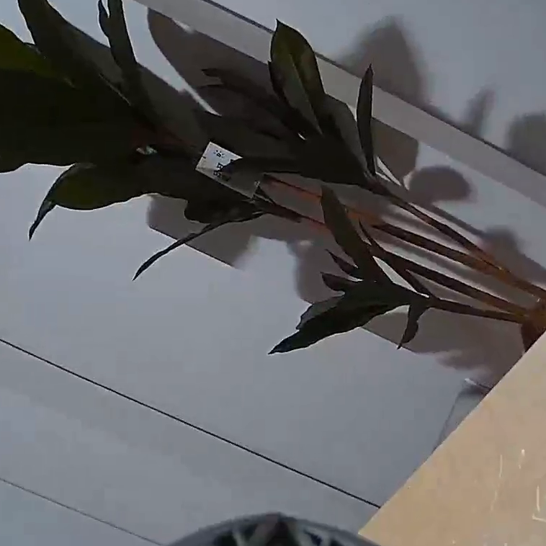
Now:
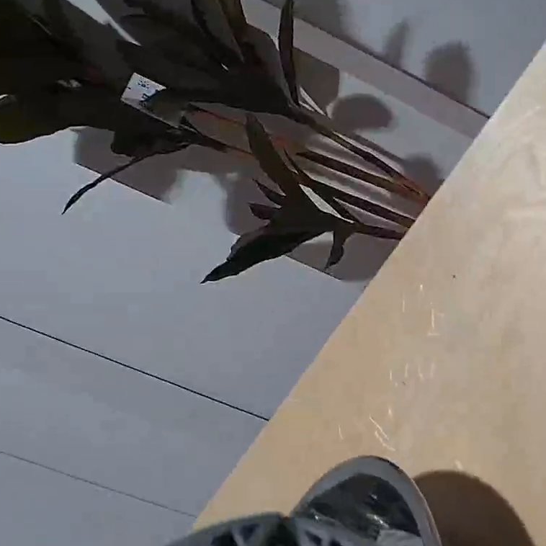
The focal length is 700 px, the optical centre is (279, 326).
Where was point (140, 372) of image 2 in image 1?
[204, 432]
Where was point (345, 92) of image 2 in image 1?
[423, 163]
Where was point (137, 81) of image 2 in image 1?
[213, 150]
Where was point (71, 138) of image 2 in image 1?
[146, 205]
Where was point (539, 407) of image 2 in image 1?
out of view
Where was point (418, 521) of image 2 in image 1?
out of view
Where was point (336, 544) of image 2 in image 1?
on the gripper
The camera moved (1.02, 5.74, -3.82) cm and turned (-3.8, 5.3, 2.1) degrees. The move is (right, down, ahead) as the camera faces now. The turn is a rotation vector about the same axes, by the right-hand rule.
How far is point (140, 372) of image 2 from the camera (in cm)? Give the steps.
Same point in image 1: (204, 432)
Lens distortion: small
Without the rotation = (204, 432) rotated by (3.8, -5.3, -2.1) degrees = (142, 390)
Shift in y = 390 - 372 = 18 px
Pixels from centre = 390 - 326 = 64 px
Depth = (focal length × move down - pixels from centre × move ahead) / shift = (700 × 5.74 - 64 × (-3.82)) / 18 = (4018 - (-244.48)) / 18 = 4262.48 / 18 = 236.8 cm
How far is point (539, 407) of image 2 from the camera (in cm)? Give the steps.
Same point in image 1: out of view, so can't triangulate
Estimated depth ≈ 25.3 cm
